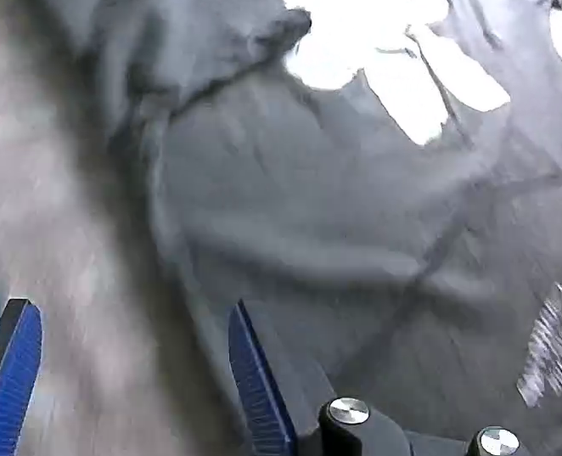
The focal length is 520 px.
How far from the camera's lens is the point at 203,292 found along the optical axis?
0.723ft

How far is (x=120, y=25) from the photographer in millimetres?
239

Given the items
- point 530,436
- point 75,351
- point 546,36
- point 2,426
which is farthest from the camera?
point 546,36

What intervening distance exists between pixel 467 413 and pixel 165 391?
163 mm

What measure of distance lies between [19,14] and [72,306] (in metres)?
0.152

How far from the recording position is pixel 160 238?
219 millimetres

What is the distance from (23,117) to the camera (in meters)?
0.209

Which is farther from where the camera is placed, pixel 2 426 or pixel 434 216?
pixel 434 216

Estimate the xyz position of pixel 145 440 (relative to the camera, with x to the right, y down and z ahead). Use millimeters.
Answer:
(-49, 86, 191)

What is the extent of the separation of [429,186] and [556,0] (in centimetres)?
38.5

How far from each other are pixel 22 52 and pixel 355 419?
225 millimetres

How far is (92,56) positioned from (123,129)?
41mm

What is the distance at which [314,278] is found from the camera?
245 millimetres

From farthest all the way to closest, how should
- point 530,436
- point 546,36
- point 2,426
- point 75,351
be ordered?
1. point 546,36
2. point 530,436
3. point 75,351
4. point 2,426

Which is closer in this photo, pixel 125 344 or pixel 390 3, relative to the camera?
pixel 125 344

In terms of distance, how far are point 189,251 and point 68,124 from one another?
3.14 inches

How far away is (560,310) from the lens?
32.1cm

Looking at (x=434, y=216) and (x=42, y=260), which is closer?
(x=42, y=260)

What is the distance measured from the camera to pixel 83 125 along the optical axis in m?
0.220

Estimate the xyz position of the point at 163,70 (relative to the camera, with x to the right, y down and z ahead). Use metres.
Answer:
(-0.056, -0.077, 0.241)

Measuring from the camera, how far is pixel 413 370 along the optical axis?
0.829ft

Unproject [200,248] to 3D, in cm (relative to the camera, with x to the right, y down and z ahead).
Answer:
(-3.5, 0.9, 22.5)

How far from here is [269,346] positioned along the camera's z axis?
10.0cm
